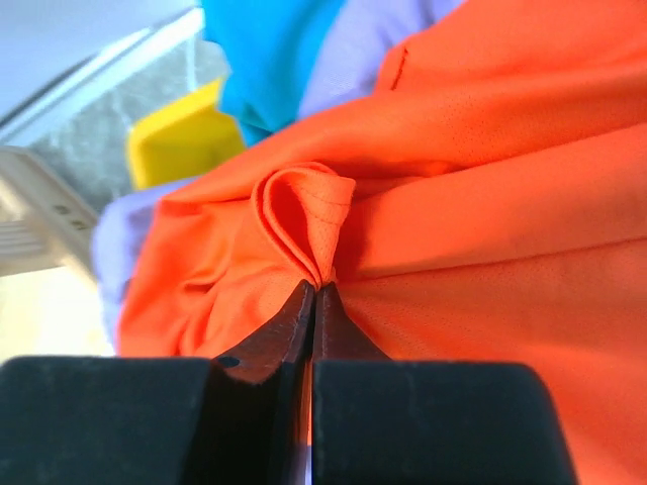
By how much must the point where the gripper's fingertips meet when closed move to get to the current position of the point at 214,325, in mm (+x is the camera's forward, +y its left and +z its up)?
(41, 51, -23)

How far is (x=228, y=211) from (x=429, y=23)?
11.6 cm

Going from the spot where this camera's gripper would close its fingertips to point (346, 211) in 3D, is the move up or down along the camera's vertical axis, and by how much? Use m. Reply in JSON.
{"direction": "up", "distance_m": 0.028}

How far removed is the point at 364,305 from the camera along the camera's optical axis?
0.470 feet

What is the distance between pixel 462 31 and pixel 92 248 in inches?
11.99

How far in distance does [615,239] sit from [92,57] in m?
0.396

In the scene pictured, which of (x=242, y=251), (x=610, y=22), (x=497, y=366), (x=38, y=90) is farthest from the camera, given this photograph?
(x=38, y=90)

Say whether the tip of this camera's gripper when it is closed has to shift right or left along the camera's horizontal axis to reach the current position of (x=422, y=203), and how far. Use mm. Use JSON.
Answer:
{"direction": "right", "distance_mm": 37}

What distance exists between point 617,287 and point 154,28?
0.351 m

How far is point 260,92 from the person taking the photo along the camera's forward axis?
7.25 inches

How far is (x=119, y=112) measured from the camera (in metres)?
0.335

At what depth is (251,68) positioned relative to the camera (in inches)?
7.00

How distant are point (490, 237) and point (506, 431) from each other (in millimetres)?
110

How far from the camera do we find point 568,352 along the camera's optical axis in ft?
0.441

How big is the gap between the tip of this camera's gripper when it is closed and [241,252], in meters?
0.044

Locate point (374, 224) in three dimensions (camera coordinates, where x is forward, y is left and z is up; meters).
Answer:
(0.145, -0.016, 0.006)

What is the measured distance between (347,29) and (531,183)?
0.091 metres

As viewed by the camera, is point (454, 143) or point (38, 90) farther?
point (38, 90)

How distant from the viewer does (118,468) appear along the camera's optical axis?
29mm

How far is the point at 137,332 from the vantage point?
0.215 meters

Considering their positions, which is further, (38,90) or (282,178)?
(38,90)

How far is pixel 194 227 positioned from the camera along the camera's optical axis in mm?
201

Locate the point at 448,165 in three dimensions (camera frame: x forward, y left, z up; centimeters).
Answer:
(14.2, -4.2, 2.7)

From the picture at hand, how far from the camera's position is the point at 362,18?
0.152 metres

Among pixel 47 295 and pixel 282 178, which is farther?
pixel 47 295

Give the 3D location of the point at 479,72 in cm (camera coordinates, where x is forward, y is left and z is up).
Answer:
(13.6, -5.1, 5.8)

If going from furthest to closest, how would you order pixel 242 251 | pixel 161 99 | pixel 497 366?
pixel 161 99, pixel 242 251, pixel 497 366
